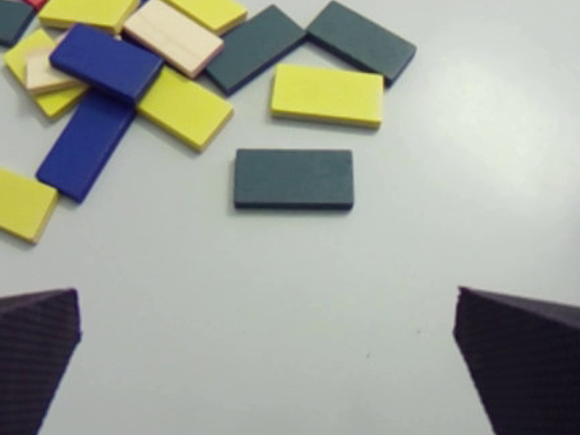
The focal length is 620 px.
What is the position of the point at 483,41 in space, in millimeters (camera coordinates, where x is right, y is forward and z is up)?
(83, 246, 73)

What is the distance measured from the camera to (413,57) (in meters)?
0.24

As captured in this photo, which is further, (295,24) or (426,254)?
(295,24)

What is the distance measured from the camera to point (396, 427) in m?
0.19

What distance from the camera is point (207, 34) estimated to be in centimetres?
23.1

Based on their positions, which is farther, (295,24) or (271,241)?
(295,24)

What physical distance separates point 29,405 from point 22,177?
143 millimetres

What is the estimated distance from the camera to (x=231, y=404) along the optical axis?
19.2 centimetres

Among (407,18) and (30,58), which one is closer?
(30,58)

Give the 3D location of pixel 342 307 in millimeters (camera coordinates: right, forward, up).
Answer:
(18, 205, -30)

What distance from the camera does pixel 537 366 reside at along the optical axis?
8.6cm

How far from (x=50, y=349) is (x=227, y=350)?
10.5 centimetres

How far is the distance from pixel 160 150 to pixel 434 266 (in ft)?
0.35

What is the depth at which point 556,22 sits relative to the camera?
0.25 meters

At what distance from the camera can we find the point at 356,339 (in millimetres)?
201

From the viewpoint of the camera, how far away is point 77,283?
0.20 meters

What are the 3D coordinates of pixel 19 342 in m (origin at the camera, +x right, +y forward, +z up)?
(-0.041, 0.087, -0.020)

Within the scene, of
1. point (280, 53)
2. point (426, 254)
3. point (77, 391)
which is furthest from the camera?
point (280, 53)

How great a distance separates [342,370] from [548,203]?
100 millimetres

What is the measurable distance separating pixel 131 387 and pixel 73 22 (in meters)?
0.15

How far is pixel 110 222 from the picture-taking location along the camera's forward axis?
214 millimetres

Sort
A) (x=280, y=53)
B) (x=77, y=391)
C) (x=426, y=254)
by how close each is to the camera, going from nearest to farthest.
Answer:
(x=77, y=391) < (x=426, y=254) < (x=280, y=53)

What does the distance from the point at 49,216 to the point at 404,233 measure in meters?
0.13
